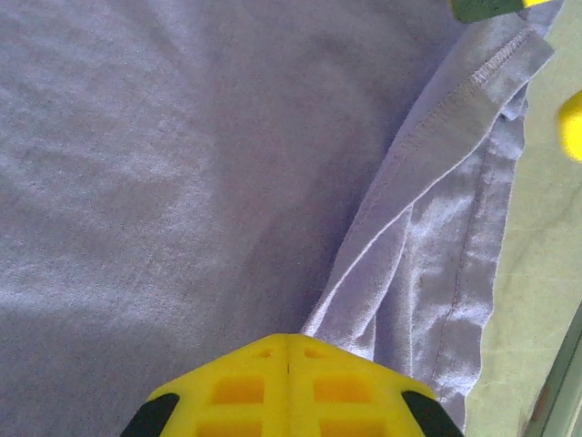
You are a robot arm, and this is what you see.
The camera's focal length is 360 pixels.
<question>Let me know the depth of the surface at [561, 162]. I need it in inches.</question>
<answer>about 7.5 inches</answer>
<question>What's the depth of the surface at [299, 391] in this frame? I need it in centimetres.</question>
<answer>about 6.4 centimetres</answer>
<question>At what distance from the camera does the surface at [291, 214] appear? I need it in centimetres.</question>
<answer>about 13.1 centimetres</answer>
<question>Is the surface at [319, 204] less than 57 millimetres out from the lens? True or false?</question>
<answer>false</answer>
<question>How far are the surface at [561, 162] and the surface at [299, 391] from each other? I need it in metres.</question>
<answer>about 0.204 metres</answer>
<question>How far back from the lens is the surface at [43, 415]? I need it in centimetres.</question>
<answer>about 9.6 centimetres</answer>
